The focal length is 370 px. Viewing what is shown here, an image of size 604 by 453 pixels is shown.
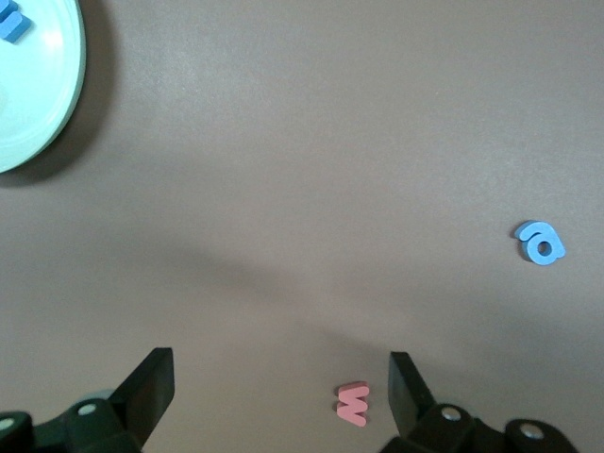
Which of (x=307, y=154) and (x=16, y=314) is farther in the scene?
(x=16, y=314)

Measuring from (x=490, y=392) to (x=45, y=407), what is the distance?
15.06 inches

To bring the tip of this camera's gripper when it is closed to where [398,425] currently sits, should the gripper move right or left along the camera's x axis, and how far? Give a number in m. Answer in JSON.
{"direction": "right", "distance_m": 0.044}

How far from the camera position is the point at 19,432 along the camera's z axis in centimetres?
9.9

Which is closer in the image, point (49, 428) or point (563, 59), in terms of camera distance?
point (49, 428)

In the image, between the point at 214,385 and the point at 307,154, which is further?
the point at 214,385

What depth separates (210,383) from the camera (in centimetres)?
30.9

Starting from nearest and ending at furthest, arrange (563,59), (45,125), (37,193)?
(563,59) < (45,125) < (37,193)

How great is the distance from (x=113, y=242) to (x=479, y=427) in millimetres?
285

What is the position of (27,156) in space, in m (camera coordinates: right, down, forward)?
(-0.199, -0.053, 0.261)

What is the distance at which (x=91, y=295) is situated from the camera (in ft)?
0.998

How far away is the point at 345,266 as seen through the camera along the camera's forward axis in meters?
0.284

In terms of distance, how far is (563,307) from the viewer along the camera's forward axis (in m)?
0.275

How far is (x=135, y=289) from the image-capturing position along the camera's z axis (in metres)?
0.300

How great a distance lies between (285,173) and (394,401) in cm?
18.1

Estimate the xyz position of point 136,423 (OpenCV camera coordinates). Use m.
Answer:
(-0.055, 0.063, 0.119)

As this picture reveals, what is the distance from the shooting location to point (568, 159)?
0.259 m

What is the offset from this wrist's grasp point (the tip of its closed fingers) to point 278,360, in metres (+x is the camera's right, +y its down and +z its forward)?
(-0.011, 0.045, 0.136)

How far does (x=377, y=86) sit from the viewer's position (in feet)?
0.859

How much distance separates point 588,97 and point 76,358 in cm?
44.8

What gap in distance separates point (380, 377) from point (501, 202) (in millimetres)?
165

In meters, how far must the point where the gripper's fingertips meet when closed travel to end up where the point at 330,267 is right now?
0.129

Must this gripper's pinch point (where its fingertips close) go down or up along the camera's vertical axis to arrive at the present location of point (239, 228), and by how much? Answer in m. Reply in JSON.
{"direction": "up", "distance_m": 0.064}

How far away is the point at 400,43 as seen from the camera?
0.256 metres

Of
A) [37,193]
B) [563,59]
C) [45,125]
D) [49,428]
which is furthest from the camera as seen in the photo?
[37,193]

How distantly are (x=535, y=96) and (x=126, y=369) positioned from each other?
1.264 ft

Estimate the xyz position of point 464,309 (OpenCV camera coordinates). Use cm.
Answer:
(12.3, 6.1, 28.1)
